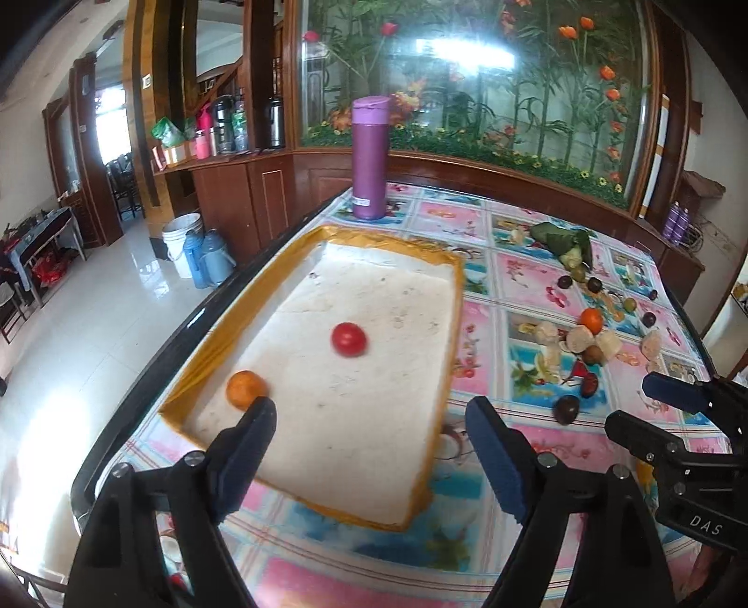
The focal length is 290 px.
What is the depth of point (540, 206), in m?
1.091
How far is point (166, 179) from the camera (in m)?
1.392
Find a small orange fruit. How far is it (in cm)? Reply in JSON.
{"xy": [245, 385], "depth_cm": 20.0}
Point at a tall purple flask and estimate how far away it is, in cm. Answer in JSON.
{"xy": [370, 119], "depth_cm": 36.8}
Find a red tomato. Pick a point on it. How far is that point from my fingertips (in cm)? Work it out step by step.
Where the fingertips would meet: at (369, 397), depth ≈ 13.1 cm
Red tomato: at (349, 338), depth ≈ 24.6 cm
Forward = object depth − fingertip depth = 24.6 − 13.1 = 11.5 cm
Right of the fingertips ≈ -1.7 cm
Down from the fingertips ≈ -2.1 cm
Straight-line distance = √(forward² + right² + down²) = √(11.5² + (-1.7)² + (-2.1)²) = 11.8 cm
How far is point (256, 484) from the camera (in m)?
0.168
